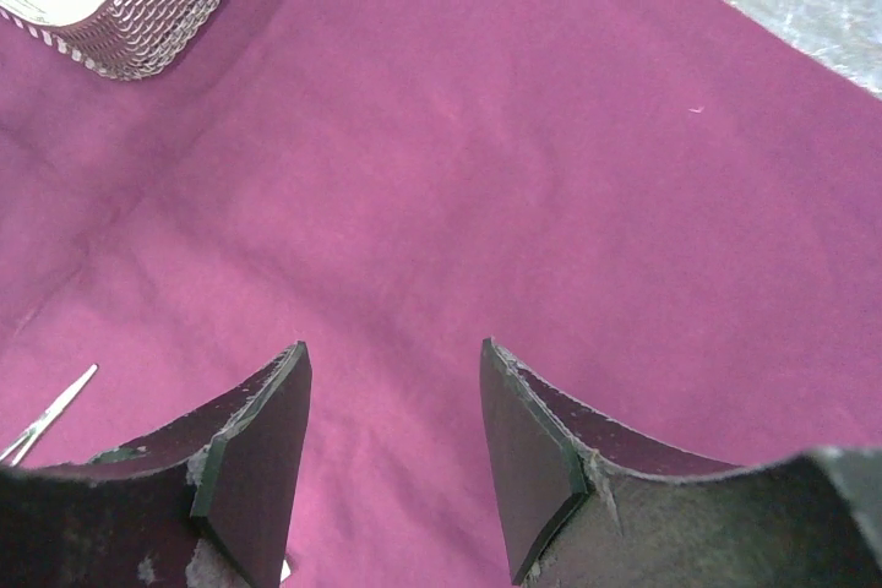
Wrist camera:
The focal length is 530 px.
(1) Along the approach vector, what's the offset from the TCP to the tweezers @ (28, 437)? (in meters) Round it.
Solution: 0.03 m from the fingertips.
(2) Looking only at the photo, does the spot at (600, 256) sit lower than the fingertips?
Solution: No.
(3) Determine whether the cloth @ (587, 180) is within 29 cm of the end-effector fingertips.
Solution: yes
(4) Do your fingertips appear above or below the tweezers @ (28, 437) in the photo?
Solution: In the photo, the fingertips are above the tweezers @ (28, 437).
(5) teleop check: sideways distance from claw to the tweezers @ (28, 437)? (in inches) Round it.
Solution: Something like 7 in left.
